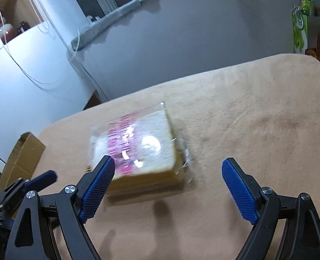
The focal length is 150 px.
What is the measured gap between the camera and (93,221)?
15.1cm

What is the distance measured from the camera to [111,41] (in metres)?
0.586

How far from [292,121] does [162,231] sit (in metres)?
0.175

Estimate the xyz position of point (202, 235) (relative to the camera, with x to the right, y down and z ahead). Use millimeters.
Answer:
(34, 90, 102)

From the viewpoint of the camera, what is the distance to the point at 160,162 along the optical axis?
135 millimetres

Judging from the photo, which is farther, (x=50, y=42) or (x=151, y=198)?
(x=50, y=42)

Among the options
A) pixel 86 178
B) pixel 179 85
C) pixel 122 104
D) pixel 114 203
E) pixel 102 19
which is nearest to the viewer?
pixel 86 178

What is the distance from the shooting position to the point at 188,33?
1.713ft

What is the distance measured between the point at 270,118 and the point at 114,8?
148.7cm

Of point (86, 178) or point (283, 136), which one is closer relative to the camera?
point (86, 178)

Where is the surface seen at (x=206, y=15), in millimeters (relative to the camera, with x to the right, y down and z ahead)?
(177, -443, 452)

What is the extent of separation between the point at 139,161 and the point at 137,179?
1.7 cm

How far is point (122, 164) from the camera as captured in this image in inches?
5.78

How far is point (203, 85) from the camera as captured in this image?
22.2 centimetres

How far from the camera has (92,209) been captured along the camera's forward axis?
2.89 inches

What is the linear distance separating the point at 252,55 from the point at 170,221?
2.347 feet

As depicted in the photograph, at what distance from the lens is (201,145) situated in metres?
0.161

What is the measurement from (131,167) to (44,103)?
0.610 m

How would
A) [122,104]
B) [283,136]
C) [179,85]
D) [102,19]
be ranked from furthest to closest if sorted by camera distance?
[102,19]
[122,104]
[179,85]
[283,136]

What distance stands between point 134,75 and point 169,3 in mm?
385

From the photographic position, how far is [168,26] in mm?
512

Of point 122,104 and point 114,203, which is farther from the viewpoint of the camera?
point 122,104

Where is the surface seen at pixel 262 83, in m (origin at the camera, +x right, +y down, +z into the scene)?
(0.143, -0.063, 0.172)
